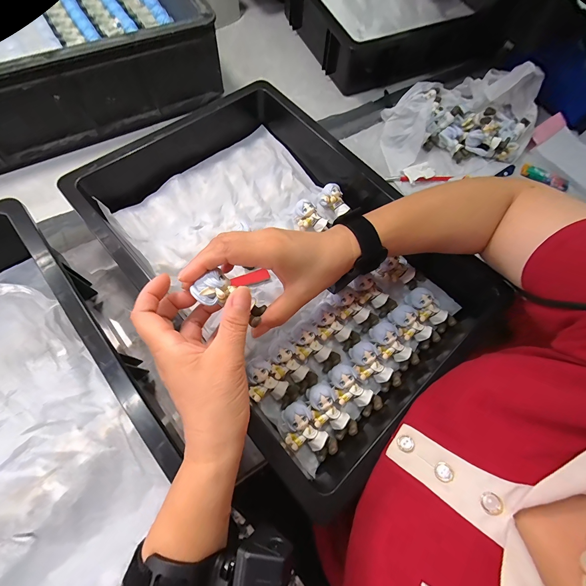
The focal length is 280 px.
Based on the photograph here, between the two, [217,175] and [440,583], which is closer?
[440,583]

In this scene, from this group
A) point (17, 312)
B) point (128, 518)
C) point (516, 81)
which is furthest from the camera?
point (516, 81)

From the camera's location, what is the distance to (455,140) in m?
0.446

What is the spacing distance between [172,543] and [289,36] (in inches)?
30.16

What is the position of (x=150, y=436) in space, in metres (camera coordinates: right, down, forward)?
(-0.118, 0.119, 0.229)

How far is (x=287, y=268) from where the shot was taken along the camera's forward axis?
0.231 metres

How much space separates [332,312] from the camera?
0.323 m

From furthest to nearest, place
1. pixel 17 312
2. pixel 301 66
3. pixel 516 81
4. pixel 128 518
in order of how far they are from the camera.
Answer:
pixel 301 66 → pixel 516 81 → pixel 17 312 → pixel 128 518

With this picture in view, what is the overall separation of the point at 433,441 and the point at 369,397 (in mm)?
81

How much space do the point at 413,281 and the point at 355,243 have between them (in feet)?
0.498

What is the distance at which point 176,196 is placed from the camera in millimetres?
382

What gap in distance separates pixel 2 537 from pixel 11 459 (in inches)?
2.56

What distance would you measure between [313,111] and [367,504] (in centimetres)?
59.1

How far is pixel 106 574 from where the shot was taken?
24.4 centimetres

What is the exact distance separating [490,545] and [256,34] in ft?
2.560

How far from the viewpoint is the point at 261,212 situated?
1.299 feet

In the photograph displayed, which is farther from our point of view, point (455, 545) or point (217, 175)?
point (217, 175)

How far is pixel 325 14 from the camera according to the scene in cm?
44.8

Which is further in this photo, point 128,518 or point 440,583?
point 128,518

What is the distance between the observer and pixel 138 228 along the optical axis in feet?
1.187

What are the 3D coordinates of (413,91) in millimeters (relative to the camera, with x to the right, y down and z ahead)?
(206, -344, 472)

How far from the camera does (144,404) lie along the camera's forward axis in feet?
0.779

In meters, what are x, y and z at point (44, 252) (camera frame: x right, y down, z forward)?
(-0.248, -0.041, 0.277)
